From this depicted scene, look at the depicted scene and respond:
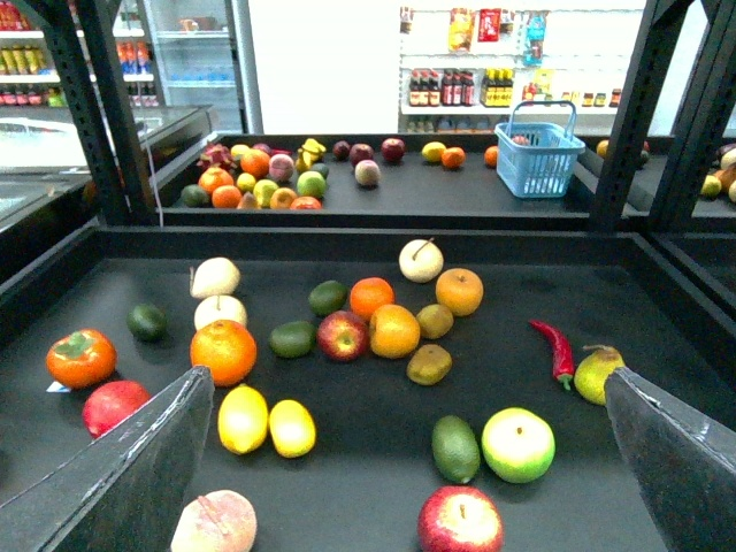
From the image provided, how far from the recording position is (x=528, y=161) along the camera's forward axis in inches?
55.35

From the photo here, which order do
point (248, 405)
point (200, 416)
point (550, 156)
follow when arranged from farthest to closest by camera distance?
point (550, 156) > point (248, 405) > point (200, 416)

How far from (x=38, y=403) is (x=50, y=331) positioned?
0.195m

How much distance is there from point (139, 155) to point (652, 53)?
1.067 meters

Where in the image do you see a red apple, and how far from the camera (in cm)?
(460, 521), 46.3 cm

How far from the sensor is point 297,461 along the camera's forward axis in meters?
0.593

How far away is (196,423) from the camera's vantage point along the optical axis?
0.301 ft

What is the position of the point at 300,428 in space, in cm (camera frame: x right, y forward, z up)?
(-8.6, 58.5, -18.8)

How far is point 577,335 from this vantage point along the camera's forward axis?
813mm

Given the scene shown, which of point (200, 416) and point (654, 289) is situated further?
point (654, 289)

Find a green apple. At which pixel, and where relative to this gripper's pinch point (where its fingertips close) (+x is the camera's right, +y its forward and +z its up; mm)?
[518,444], offset (172, 448, -174)

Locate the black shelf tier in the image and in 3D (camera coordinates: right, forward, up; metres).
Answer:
(346,496), at (-0.026, 0.550, -0.259)

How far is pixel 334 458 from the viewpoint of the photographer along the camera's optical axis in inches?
23.53

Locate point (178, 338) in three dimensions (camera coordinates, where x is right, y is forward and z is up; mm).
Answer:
(-338, 815, -102)

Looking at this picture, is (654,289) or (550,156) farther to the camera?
(550,156)

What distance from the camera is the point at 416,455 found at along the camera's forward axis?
0.599m

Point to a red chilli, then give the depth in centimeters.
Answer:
(561, 354), 73.7 centimeters

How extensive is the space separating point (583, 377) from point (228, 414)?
19.86 inches

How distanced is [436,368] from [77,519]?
25.78 inches

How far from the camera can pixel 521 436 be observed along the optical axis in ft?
1.822

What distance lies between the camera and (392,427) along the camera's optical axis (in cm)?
63.9

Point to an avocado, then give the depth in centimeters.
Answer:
[457,446], 56.1 centimeters
